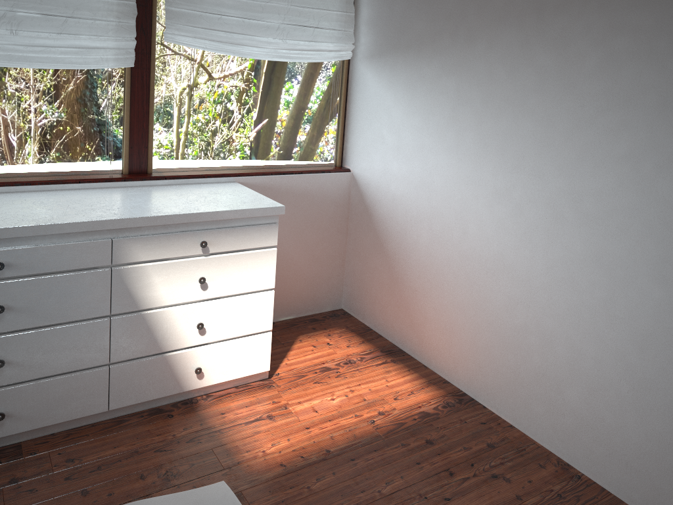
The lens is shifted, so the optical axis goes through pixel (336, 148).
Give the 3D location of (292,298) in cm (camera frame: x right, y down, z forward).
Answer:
(-27, 92, 352)

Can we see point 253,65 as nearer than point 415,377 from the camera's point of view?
No

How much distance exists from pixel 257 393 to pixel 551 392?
1.32 metres

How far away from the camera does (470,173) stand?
2.79m

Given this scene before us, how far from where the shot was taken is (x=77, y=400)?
231cm

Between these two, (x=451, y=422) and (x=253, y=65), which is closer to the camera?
(x=451, y=422)

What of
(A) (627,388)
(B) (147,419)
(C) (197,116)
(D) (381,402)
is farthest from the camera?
(C) (197,116)

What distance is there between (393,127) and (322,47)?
64cm

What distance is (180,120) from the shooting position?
10.2ft

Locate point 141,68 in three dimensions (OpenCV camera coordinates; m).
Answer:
(-1.00, -0.41, 2.95)

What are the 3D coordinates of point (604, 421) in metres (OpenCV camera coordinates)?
(1.04, 1.06, 2.22)

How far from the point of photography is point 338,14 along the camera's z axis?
11.3 feet

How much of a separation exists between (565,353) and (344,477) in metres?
1.02

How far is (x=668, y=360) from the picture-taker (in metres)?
2.02

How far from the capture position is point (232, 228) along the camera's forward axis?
2.58m

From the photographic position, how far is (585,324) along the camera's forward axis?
7.50ft

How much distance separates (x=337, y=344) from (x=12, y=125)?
203 centimetres

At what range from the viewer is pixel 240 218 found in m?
2.61

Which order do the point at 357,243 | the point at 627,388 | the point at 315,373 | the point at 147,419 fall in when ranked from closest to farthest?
1. the point at 627,388
2. the point at 147,419
3. the point at 315,373
4. the point at 357,243

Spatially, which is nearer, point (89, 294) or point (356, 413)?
point (89, 294)

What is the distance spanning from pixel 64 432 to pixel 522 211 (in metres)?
2.13

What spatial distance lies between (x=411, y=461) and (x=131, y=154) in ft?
6.43

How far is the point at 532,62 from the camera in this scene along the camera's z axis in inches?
97.7
